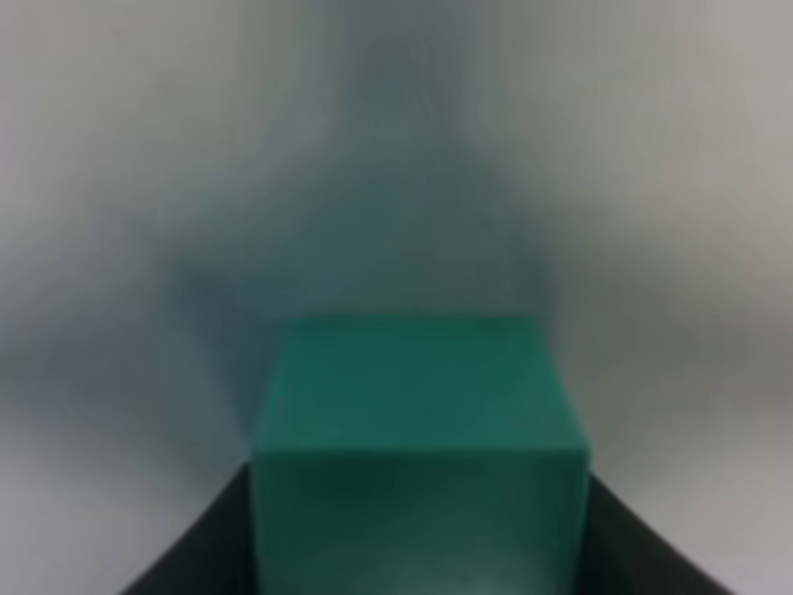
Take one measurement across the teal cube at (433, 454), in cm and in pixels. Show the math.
Actual size: about 4.2 cm
Opposite edges: (253, 454), (587, 454)
Apparent size = 587 - 253 = 334 px
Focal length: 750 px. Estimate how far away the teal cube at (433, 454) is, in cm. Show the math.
Depth = focal length * actual size / apparent size = 750 * 4.2 / 334 = 9.4 cm
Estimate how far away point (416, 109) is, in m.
0.12
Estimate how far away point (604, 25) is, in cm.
11.1
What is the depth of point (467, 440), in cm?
9.1
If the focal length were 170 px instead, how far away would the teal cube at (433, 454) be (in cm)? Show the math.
Depth = focal length * actual size / apparent size = 170 * 4.2 / 334 = 2.1 cm
